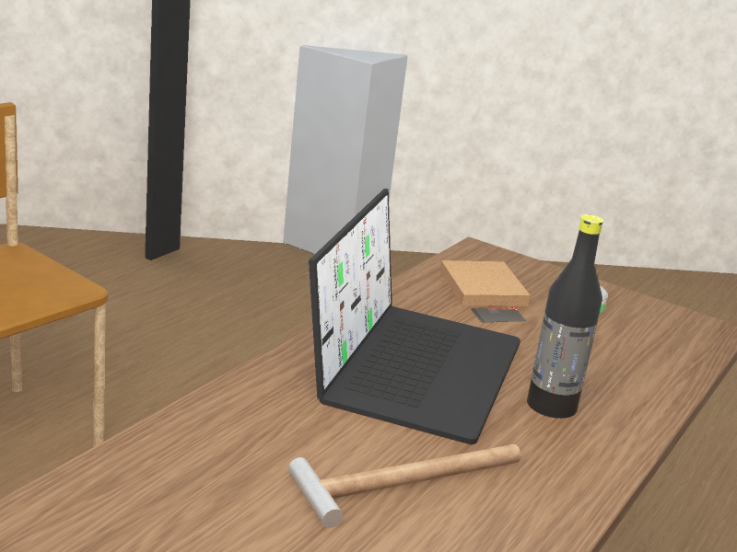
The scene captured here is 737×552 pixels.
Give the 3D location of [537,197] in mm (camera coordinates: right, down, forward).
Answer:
(694, -323, 4246)

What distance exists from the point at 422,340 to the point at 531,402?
0.220 m

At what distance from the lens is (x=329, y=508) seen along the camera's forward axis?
48.07 inches

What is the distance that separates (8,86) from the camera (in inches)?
151.82

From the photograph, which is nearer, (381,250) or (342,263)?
(342,263)

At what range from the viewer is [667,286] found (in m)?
4.264

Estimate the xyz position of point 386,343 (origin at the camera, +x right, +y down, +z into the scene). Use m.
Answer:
(0.029, 0.108, 1.646)

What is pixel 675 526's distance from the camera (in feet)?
9.037

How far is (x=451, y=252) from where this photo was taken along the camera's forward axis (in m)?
2.061

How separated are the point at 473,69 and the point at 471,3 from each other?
0.828 ft

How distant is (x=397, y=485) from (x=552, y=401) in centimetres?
31.6

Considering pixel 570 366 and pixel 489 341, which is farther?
pixel 489 341

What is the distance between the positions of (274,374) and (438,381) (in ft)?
0.807

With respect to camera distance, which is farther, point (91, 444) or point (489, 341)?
point (91, 444)

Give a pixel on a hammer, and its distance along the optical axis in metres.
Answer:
(389, 477), 1.300 metres

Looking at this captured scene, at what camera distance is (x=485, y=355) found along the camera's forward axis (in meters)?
1.649

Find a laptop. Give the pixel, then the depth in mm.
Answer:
(396, 343), 1650 mm

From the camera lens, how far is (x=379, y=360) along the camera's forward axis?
1.593 metres

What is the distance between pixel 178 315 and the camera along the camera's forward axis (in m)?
3.539
